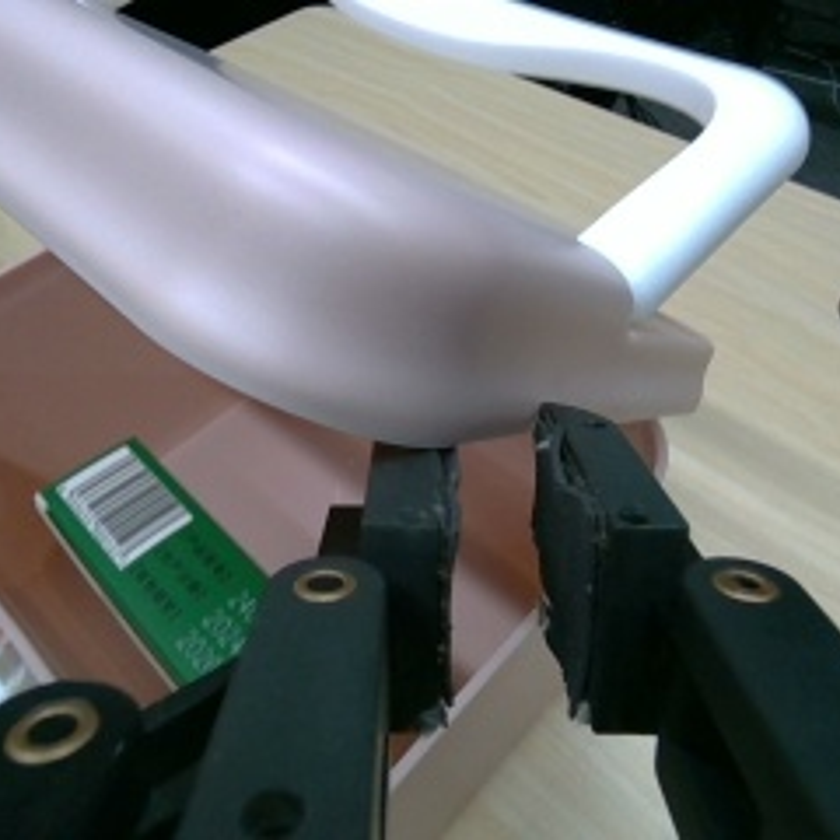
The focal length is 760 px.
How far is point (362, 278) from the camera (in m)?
0.083
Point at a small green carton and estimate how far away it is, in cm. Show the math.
Pixel: (155, 561)
Edges: (106, 596), (209, 517)
Span in the image = sqrt((209 - 106)^2 + (596 - 517)^2) = 130 px
True span ≈ 2.8 cm
Depth = focal length * true span / span in the image = 760 * 2.8 / 130 = 16.4 cm
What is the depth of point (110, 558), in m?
0.173
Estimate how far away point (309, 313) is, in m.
0.085
